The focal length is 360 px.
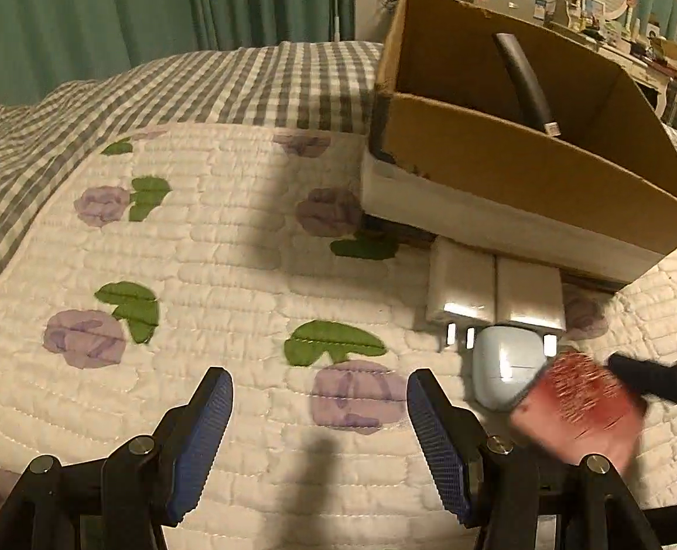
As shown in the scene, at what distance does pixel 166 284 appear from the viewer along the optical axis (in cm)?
19.0

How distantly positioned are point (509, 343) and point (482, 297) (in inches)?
1.22

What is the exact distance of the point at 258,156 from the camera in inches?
10.08

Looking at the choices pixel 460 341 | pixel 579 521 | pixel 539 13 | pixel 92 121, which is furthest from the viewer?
pixel 539 13

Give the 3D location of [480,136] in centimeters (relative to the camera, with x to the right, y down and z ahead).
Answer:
(6.3, -6.1, 14.2)

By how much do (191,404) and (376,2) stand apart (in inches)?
85.35

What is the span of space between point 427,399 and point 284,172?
0.646ft

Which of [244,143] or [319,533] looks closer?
[319,533]

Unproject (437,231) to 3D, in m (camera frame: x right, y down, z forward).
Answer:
(0.058, -0.025, 0.204)

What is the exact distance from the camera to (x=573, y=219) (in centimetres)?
16.8

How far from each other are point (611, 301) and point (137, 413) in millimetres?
309

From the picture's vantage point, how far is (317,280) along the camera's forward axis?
0.208m

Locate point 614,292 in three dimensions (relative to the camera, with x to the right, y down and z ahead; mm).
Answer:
(210, 12, 215)

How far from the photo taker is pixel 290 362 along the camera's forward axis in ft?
0.576

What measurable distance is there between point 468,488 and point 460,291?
144mm

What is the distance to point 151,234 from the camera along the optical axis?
0.206m

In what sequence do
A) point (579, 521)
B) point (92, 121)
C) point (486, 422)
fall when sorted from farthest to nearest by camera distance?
point (92, 121) → point (486, 422) → point (579, 521)

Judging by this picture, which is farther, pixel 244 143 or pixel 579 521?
pixel 244 143

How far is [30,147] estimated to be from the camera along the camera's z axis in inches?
10.02

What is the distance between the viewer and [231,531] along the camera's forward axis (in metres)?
0.118

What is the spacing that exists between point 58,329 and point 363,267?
0.184 m

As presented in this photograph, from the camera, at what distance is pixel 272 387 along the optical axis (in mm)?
166

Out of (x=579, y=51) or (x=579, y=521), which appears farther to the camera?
(x=579, y=51)
